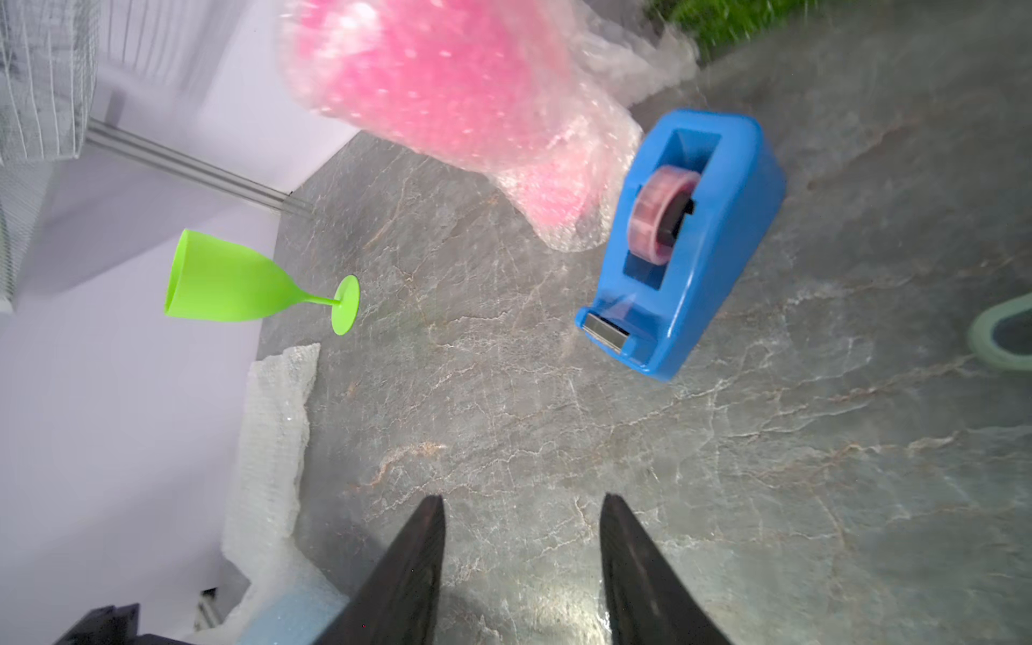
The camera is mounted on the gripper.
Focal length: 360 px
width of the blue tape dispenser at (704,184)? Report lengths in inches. The span of the blue tape dispenser at (704,184) from edge to edge is 2.6 in.
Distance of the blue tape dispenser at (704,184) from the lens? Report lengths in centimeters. The camera sees the blue tape dispenser at (704,184) at a depth of 15.5 cm.
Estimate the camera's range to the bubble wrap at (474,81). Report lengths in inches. The bubble wrap at (474,81) sits 5.5 in from the camera.
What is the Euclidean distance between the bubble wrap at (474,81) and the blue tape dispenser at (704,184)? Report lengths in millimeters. The vector from the bubble wrap at (474,81) to the blue tape dispenser at (704,184) has a length of 102 mm.
